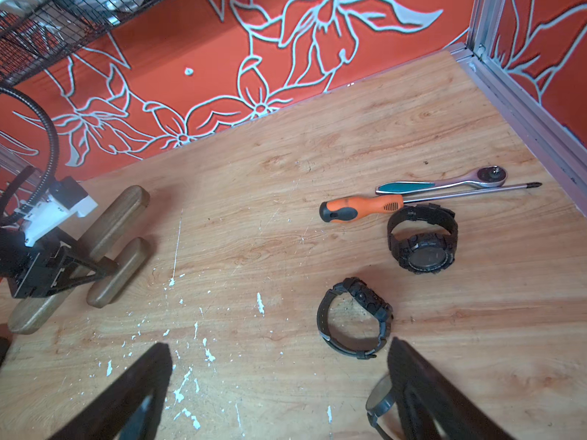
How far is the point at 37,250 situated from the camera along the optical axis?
12.31 inches

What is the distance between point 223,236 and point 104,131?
1.667 feet

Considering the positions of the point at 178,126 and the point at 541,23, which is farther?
the point at 178,126

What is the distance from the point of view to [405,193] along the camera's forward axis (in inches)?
13.83

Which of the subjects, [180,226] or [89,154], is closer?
[180,226]

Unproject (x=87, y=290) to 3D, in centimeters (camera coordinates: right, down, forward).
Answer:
(-40.4, 12.8, 46.4)

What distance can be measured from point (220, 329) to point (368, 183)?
0.29 m

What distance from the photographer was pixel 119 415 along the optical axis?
65 mm

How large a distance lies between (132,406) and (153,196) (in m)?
0.57

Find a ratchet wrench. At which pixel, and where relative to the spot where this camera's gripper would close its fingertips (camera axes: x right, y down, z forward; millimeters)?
(470, 182), offset (232, -94, 232)

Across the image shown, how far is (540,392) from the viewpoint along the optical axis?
223mm

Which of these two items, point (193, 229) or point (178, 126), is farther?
point (178, 126)

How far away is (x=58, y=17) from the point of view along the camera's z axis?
0.31 m

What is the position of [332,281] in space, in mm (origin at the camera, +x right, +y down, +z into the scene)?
(50, 74, 326)

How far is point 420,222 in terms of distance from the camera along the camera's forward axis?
33.0cm

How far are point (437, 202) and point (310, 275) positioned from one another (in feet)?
0.62

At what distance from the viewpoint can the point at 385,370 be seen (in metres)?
0.26

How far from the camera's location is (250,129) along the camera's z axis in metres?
0.56
